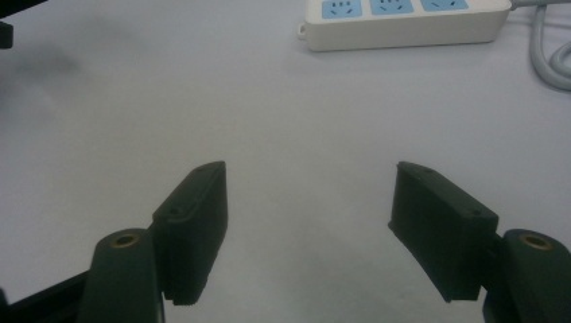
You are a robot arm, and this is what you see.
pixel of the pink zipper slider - No pink zipper slider in this image
